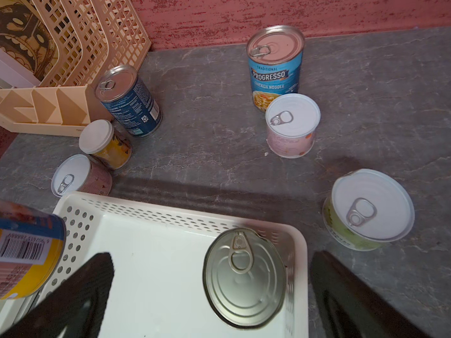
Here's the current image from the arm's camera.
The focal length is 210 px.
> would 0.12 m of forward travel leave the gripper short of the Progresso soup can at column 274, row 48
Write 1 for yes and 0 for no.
1
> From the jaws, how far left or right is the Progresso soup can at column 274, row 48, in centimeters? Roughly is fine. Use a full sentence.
I need to move sideways to line up with the Progresso soup can at column 274, row 48, and the move is 10 cm right.
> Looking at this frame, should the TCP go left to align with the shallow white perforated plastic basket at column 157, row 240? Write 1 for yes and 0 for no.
1
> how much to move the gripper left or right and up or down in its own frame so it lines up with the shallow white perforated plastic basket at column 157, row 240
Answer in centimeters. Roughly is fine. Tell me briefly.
The gripper should go 8 cm left and 19 cm down.
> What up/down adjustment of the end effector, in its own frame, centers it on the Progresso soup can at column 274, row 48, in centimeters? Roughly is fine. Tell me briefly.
It's 6 cm up.
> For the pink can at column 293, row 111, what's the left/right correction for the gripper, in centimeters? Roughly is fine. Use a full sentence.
The lateral offset of the pink can at column 293, row 111 from the gripper fingertips is 13 cm right.
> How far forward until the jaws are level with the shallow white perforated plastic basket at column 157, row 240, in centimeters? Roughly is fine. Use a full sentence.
To be level with the shallow white perforated plastic basket at column 157, row 240, the gripper must still advance 17 cm.
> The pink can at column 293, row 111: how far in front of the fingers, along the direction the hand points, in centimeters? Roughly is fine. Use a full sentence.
Along where the gripper points, the separation between its tips and the pink can at column 293, row 111 is 24 cm.
